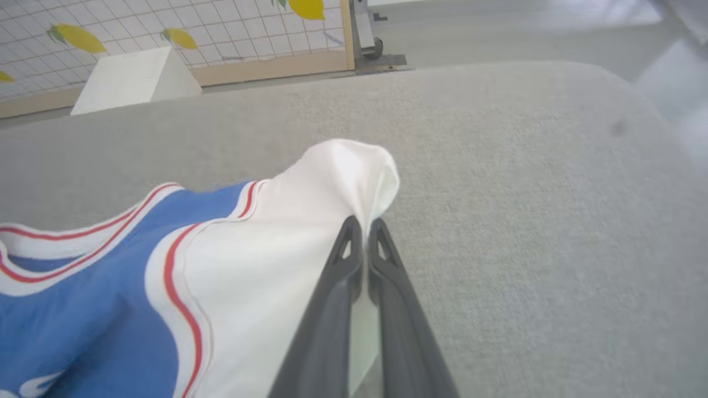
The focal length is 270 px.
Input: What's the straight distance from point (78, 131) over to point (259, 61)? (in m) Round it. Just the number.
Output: 0.58
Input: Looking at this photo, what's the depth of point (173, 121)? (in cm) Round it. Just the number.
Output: 28
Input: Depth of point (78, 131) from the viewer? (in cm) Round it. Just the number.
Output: 28
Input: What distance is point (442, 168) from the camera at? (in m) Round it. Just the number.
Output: 0.23
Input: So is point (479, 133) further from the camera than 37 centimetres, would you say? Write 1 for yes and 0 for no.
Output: 0
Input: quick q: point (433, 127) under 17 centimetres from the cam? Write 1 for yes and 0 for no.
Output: 0
